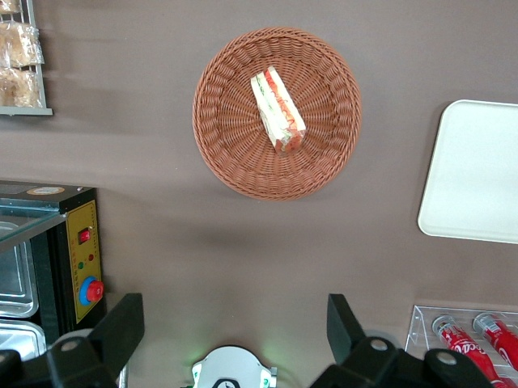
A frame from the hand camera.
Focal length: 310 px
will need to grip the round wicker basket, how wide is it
Approx. 29.0 cm
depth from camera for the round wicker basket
Approx. 60.0 cm
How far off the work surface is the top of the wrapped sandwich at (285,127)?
Approx. 13.3 cm
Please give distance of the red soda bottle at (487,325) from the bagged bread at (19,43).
Approx. 105.9 cm
